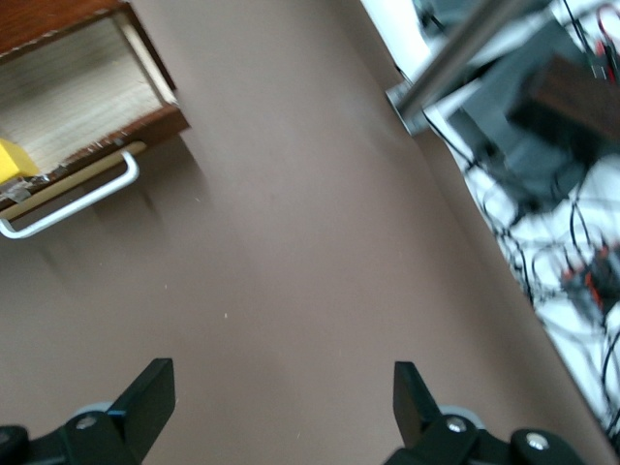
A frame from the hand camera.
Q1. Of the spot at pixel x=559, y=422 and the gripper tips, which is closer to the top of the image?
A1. the gripper tips

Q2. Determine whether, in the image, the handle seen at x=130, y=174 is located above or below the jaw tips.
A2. above

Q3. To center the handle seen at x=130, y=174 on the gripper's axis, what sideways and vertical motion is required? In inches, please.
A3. left: 7.8 and up: 3.8

